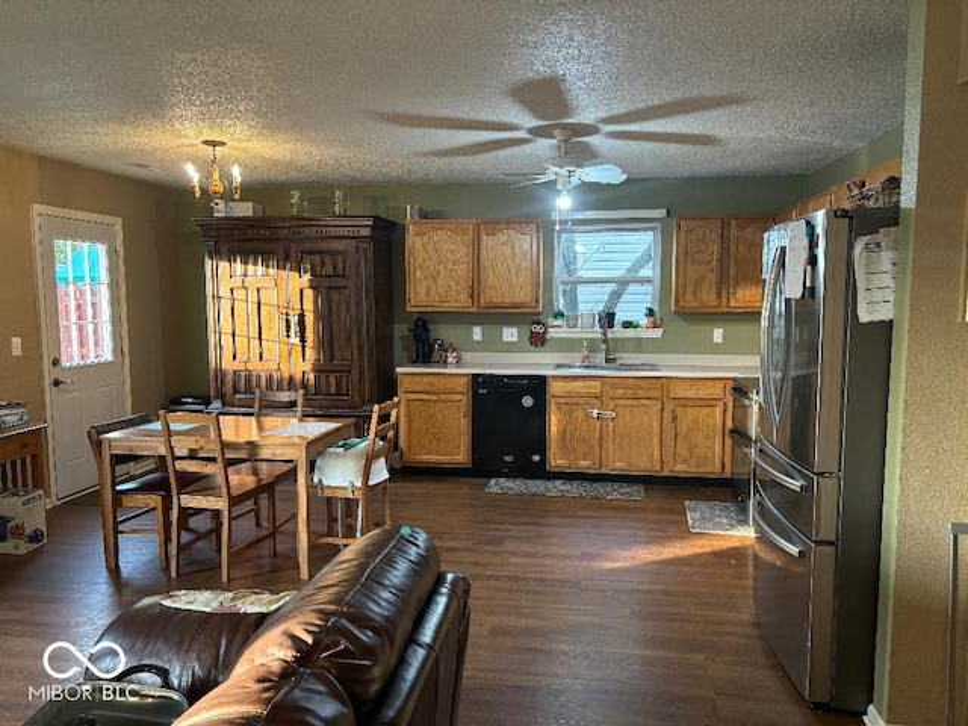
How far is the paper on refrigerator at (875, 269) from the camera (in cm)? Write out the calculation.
Endpoints: (878, 230), (878, 322)
Physical span ≈ 30.9 cm
Span in the image = 322 - 230 = 92 px
Focal length ≈ 700 px
Distance = focal length × physical span / span in the image = 700 × 30.9 / 92 = 235.1 cm
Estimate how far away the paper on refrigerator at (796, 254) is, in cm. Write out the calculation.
Endpoints: (800, 219), (793, 299)
Physical span ≈ 29.5 cm
Span in the image = √((800 - 793)² + (299 - 219)²) = 80 px
Distance = focal length × physical span / span in the image = 700 × 29.5 / 80 = 258.1 cm
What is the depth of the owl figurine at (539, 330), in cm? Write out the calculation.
Endpoints: (538, 317), (536, 347)
Physical span ≈ 26.5 cm
Span in the image = √((538 - 536)² + (347 - 317)²) = 30 px
Distance = focal length × physical span / span in the image = 700 × 26.5 / 30 = 618.3 cm
